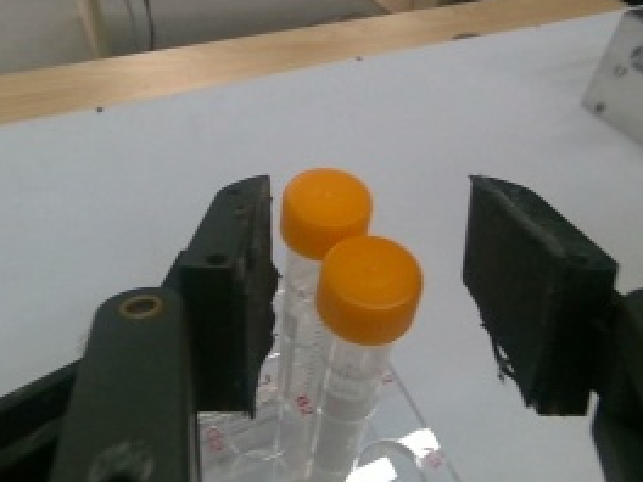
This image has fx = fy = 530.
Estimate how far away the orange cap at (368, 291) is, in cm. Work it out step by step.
Physical size ≈ 2.2 cm
Edge pixels: (368, 237), (368, 344)
Apparent size = 344 - 237 = 107 px
Distance = focal length · physical size / apparent size = 530 · 2.2 / 107 = 10.9 cm
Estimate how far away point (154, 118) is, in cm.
34.2
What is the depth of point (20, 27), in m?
1.828
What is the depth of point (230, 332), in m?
0.079
